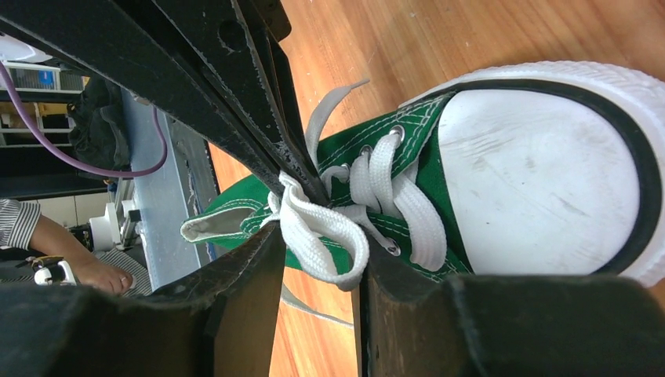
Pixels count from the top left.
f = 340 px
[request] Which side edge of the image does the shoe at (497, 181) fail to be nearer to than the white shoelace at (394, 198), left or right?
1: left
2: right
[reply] 1
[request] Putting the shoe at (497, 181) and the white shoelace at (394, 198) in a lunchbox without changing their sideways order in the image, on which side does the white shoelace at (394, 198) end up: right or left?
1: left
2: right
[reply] 1
